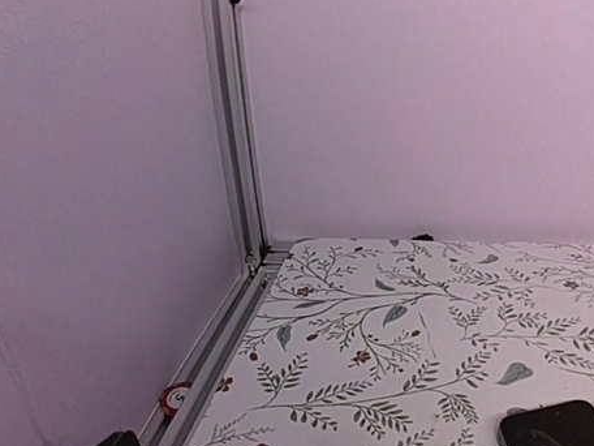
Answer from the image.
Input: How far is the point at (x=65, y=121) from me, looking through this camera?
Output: 25.7 centimetres.
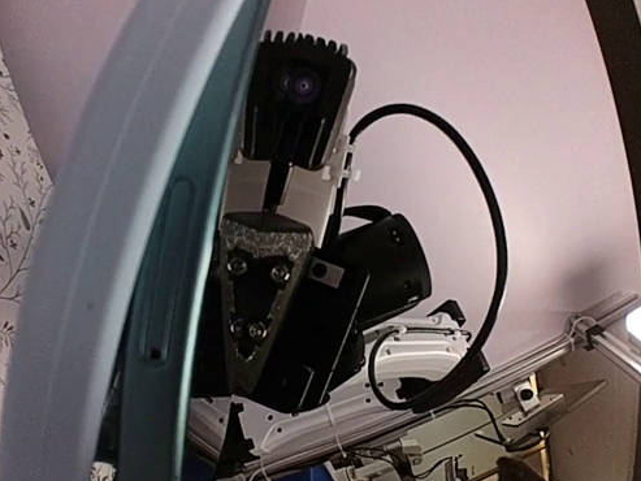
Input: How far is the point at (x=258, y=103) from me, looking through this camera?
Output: 17.5 centimetres.
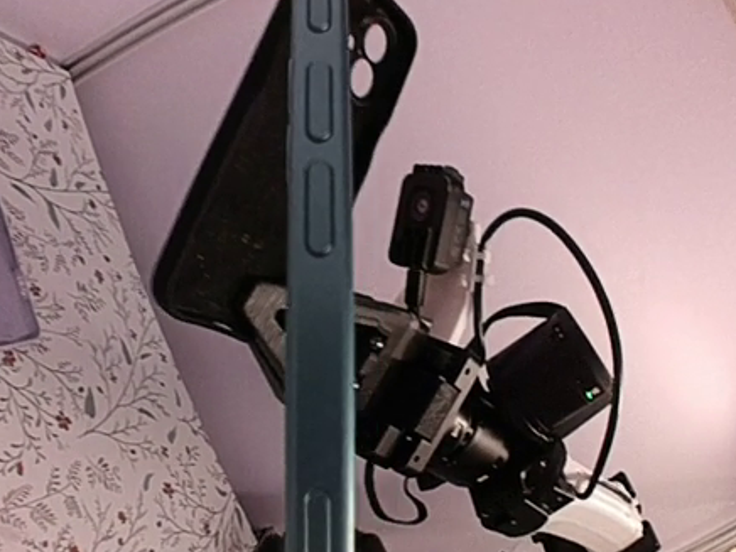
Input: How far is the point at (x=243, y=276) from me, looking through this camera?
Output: 21.7 centimetres.
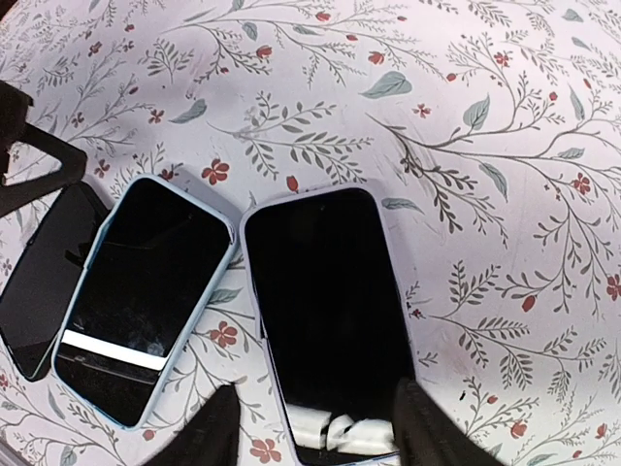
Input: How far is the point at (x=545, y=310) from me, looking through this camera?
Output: 16.1 centimetres.
